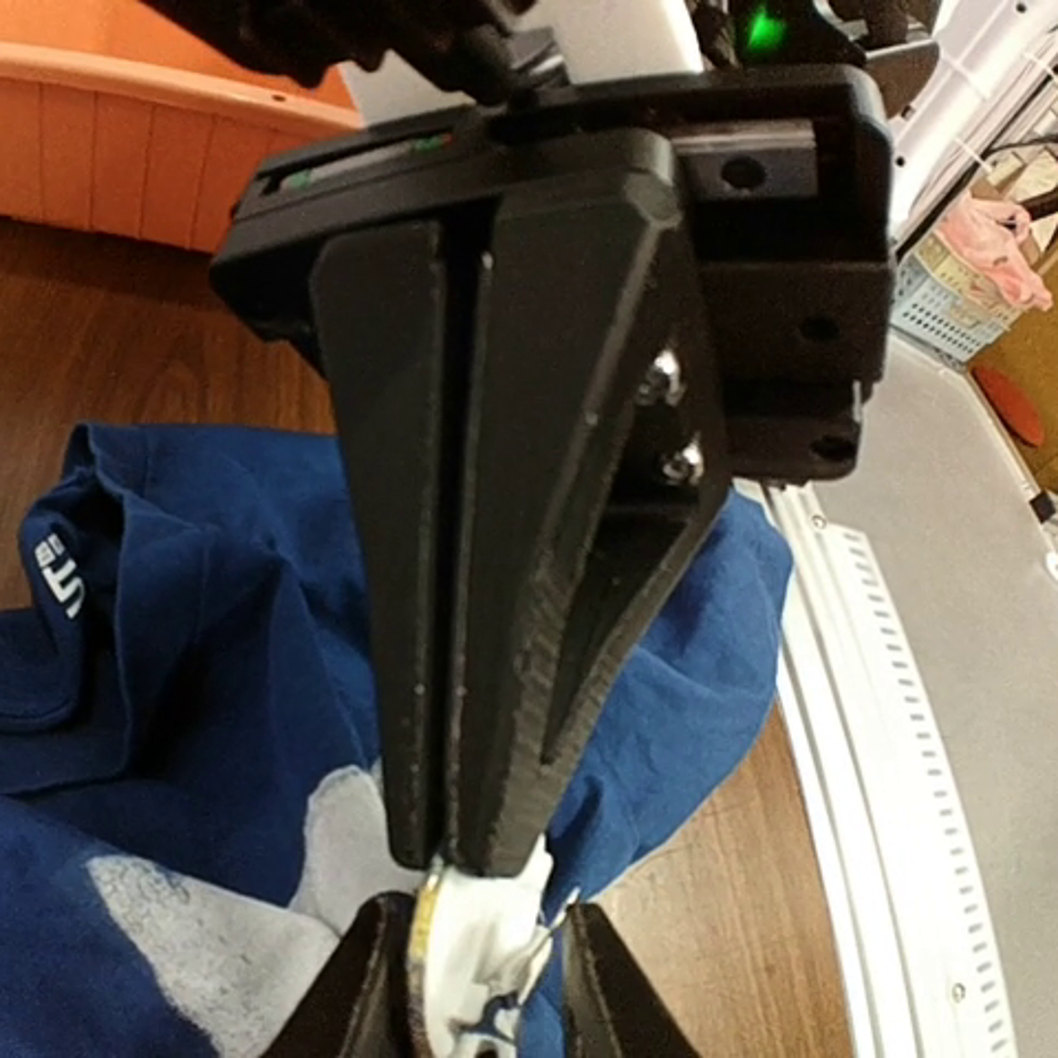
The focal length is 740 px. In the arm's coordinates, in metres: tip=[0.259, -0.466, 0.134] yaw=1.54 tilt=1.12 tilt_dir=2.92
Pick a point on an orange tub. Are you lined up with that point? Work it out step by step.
Orange tub: pixel (91, 120)
Spot straight below the gripper: (483, 935)
Offset right in the picture ≈ -0.157 m
Offset up in the picture ≈ 0.273 m
Picture right, in the arm's axes = (cos(yaw), sin(yaw)) = (cos(1.54), sin(1.54)) = (0.031, 1.000)
Picture up, in the arm's axes = (-sin(yaw), cos(yaw)) = (-1.000, 0.031)
Move = offset right × picture right + offset up × picture up = -0.157 × (0.031, 1.000) + 0.273 × (-1.000, 0.031) = (-0.278, -0.149) m
Goal = tip + move = (0.259, -0.466) + (-0.278, -0.149) = (-0.019, -0.615) m
Length of the move = √((-0.278)² + (-0.149)²) = 0.315 m
Lined up (within 0.02 m)? 0.315 ≥ 0.02, so no
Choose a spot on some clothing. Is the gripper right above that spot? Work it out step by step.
Clothing: pixel (42, 759)
Spot straight below the gripper: (483, 935)
Offset right in the picture ≈ -0.084 m
Offset up in the picture ≈ 0.041 m
Picture right, in the arm's axes = (cos(yaw), sin(yaw)) = (cos(1.54), sin(1.54)) = (0.031, 1.000)
Picture up, in the arm's axes = (-sin(yaw), cos(yaw)) = (-1.000, 0.031)
Move = offset right × picture right + offset up × picture up = -0.084 × (0.031, 1.000) + 0.041 × (-1.000, 0.031) = (-0.044, -0.083) m
Goal = tip + move = (0.259, -0.466) + (-0.044, -0.083) = (0.215, -0.549) m
Length of the move = √((-0.044)² + (-0.083)²) = 0.094 m
Lined up (within 0.02 m)? 0.094 ≥ 0.02, so no
